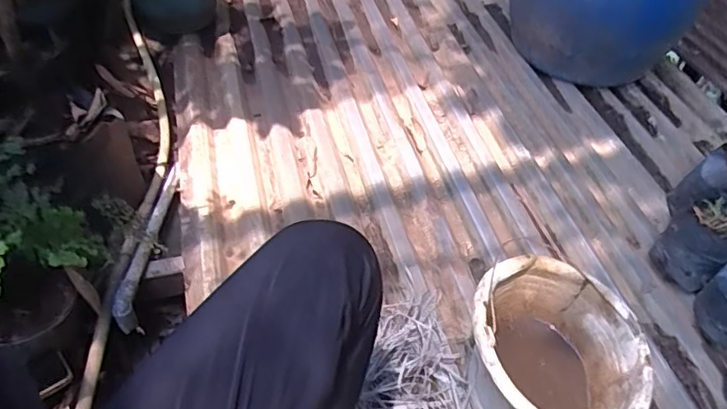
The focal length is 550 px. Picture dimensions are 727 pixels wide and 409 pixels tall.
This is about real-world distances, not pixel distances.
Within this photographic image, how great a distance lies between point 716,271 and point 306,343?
0.74 m

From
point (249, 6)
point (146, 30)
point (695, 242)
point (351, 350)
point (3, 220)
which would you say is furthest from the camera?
point (249, 6)

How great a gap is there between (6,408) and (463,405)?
2.001ft

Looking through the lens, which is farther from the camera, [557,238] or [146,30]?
[146,30]

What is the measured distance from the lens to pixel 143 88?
1258 mm

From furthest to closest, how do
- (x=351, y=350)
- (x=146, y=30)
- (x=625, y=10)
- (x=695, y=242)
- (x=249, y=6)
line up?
(x=249, y=6) → (x=146, y=30) → (x=625, y=10) → (x=695, y=242) → (x=351, y=350)

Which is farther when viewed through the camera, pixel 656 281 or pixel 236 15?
pixel 236 15

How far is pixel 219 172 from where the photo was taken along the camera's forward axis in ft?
3.53

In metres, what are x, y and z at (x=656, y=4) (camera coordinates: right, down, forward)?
(0.601, -0.409, 1.110)

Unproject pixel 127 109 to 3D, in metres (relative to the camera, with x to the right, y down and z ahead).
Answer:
(-0.527, -0.213, 1.242)

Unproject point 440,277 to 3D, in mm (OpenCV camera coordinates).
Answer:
(132, 126, 940)

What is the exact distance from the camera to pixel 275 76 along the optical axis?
4.142 ft

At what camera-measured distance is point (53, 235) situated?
2.579ft

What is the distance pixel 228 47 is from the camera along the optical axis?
1.31 m

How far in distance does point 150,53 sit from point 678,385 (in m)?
1.23

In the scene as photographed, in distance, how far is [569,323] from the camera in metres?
0.78

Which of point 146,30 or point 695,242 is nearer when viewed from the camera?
point 695,242

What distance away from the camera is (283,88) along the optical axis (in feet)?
4.08

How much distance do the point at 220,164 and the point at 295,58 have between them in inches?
14.44

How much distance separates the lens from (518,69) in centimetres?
135.9

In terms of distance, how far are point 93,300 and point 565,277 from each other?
66.0cm

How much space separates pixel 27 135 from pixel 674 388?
1063mm

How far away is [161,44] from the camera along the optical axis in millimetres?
1319
